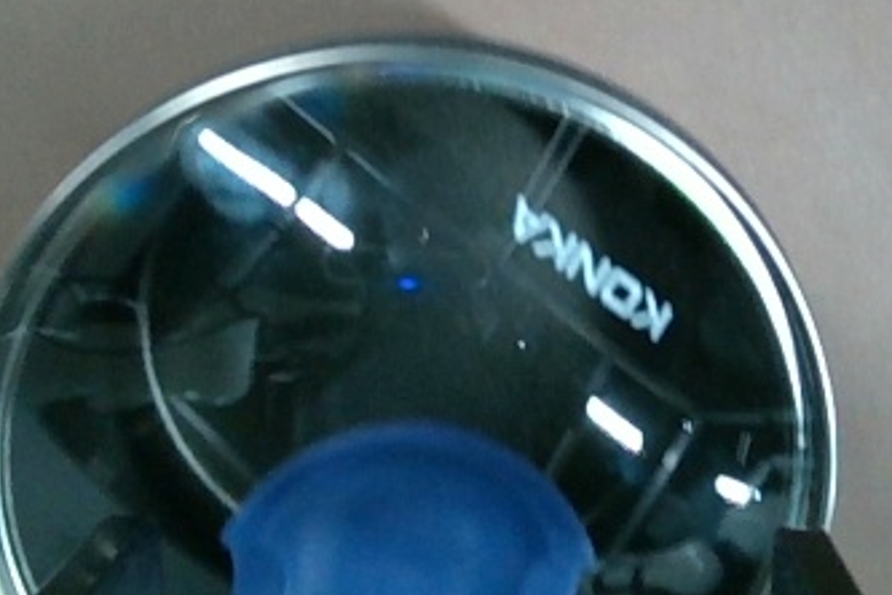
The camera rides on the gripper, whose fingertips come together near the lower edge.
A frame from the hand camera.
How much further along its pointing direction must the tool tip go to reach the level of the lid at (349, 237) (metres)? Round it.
0.07
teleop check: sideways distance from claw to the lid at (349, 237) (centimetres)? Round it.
3 to the left
